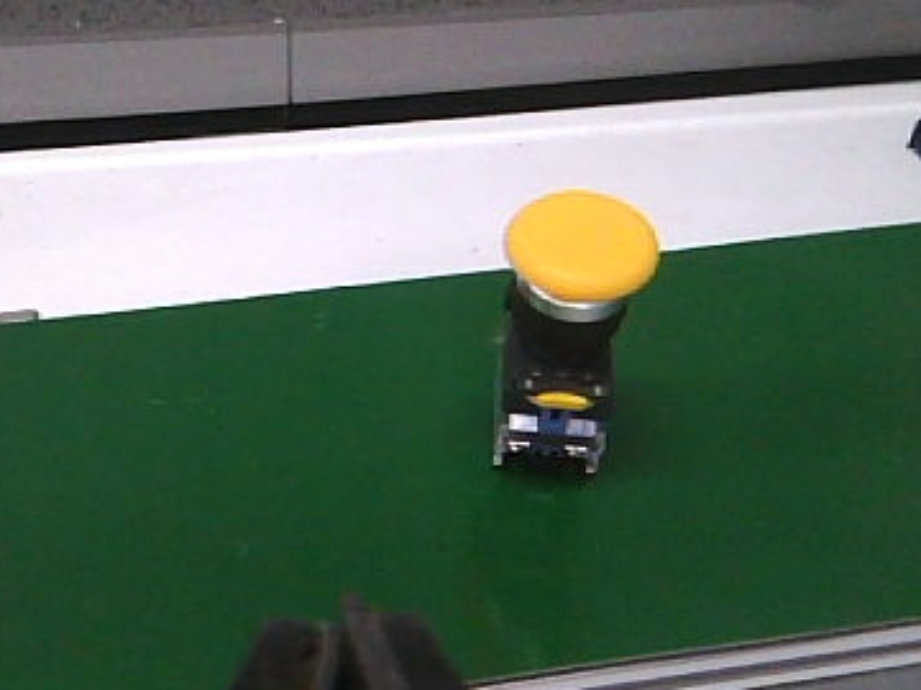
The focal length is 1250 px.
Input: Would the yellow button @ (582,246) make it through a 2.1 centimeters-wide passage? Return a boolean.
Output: False
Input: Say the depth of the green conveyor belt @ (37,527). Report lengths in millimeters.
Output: The camera is 343 millimeters from the green conveyor belt @ (37,527).
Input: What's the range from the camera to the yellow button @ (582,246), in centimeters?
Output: 30.2 centimeters or so.
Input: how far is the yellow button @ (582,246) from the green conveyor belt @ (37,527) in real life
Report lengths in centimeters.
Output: It comes to 16.3 centimeters.
